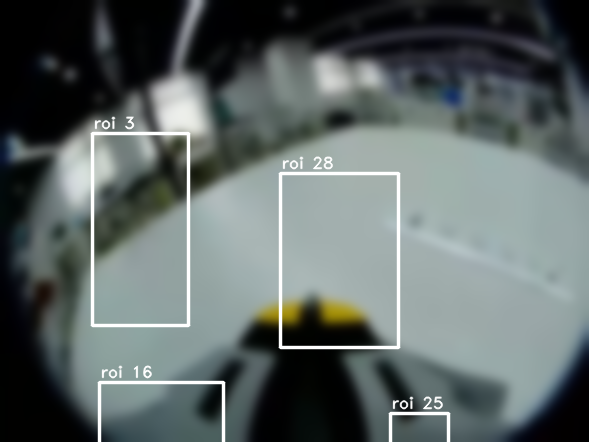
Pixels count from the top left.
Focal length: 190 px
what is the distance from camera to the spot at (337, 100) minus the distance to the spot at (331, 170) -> 194.3 cm
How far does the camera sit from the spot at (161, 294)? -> 18.4 cm
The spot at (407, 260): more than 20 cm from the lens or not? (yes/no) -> no
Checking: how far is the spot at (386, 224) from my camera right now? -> 21.7 cm
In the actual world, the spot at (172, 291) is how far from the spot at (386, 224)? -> 27.7 cm
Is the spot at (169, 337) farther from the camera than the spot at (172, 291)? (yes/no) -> no
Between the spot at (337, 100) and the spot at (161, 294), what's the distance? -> 279.3 cm
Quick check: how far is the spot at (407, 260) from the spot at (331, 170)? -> 26.5 cm
